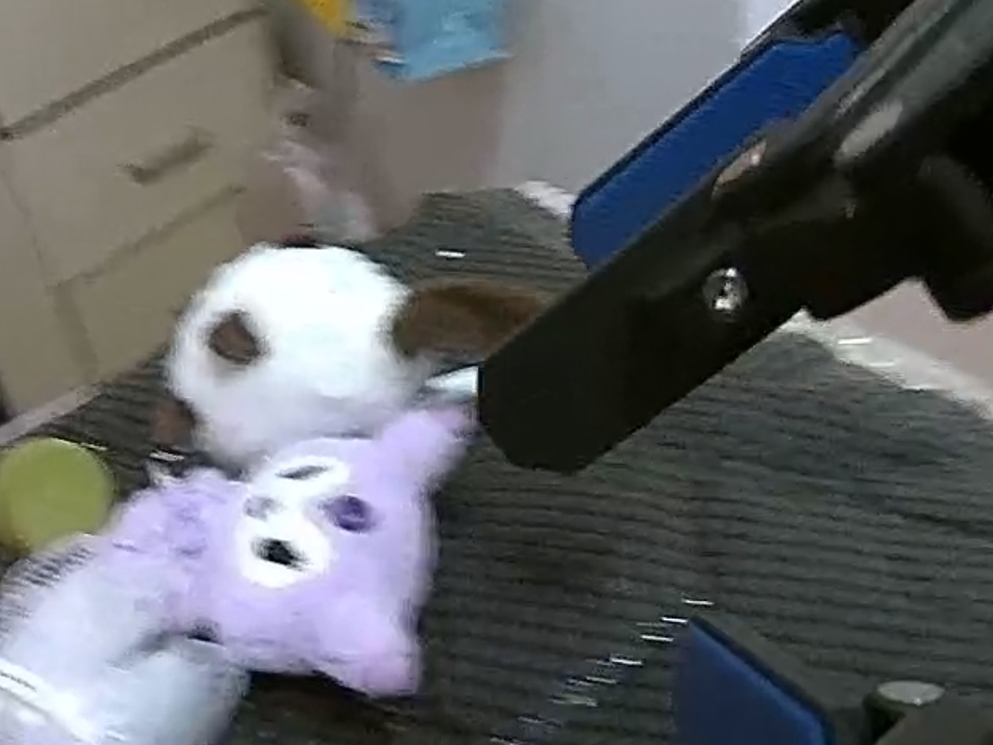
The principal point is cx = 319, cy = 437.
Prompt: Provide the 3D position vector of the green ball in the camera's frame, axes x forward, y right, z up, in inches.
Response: [14.0, -3.3, -1.7]

